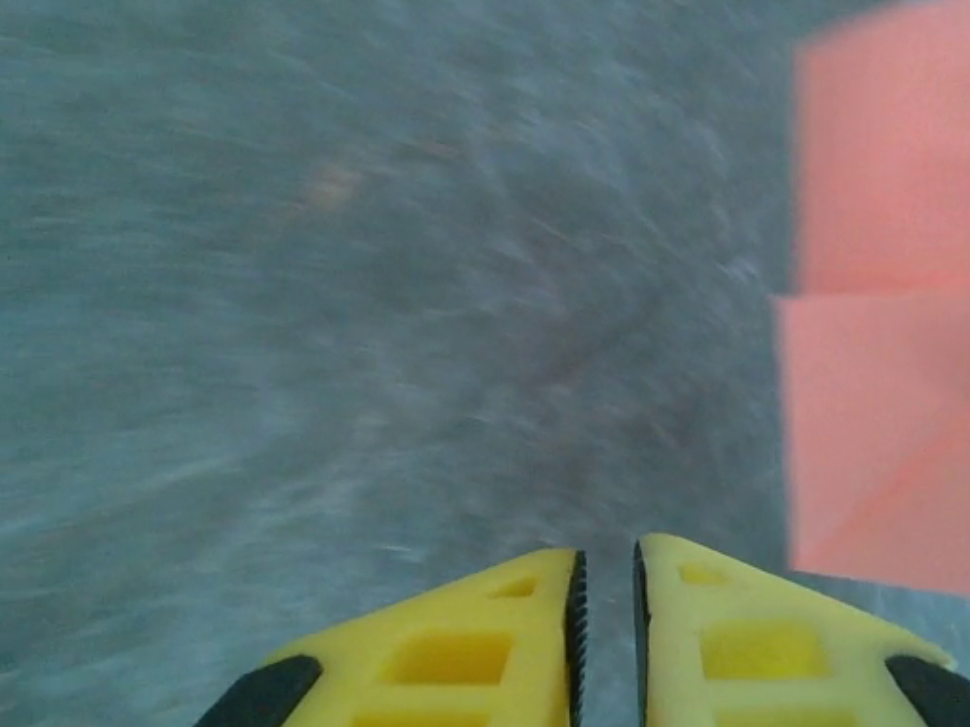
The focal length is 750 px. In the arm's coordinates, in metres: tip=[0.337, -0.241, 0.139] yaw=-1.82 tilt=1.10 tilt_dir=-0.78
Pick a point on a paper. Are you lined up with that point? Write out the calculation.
Paper: at (951, 433)
Where the gripper would land if lowered vertically: (243, 607)
Error right in the image ≈ 0.163 m
Error up in the image ≈ 0.051 m
Image right, in the arm's axes = (cos(yaw), sin(yaw)) = (cos(-1.82), sin(-1.82)) = (-0.247, -0.969)
Image up, in the arm's axes = (-sin(yaw), cos(yaw)) = (0.969, -0.247)
Move = error right × image right + error up × image up = 0.163 × (-0.247, -0.969) + 0.051 × (0.969, -0.247) = (0.009, -0.171) m
Goal = tip + move = (0.337, -0.241) + (0.009, -0.171) = (0.346, -0.412) m
Distance to move = √(0.009² + (-0.171)²) = 0.171 m
Lined up (within 0.02 m)? 0.171 ≥ 0.02, so no
